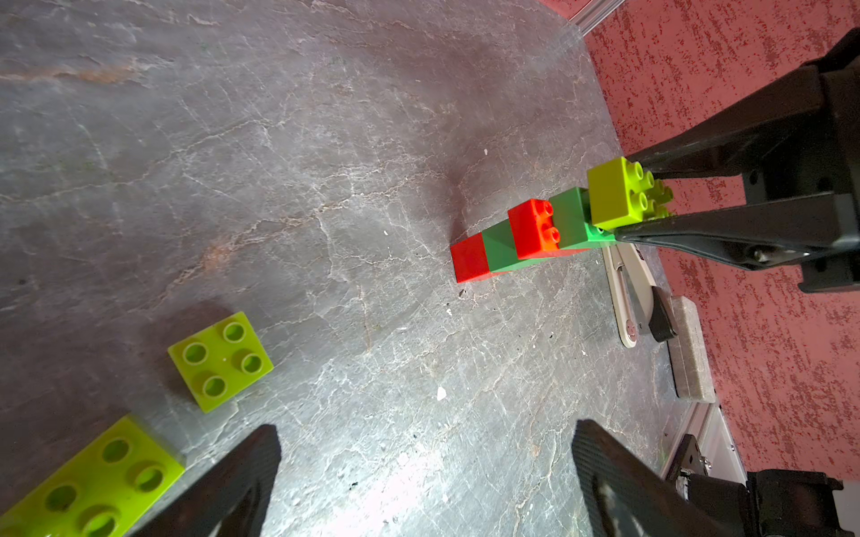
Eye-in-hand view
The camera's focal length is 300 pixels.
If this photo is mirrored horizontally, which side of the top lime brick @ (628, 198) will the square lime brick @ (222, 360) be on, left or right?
Right.

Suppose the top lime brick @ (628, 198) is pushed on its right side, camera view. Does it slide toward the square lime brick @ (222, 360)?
Yes.

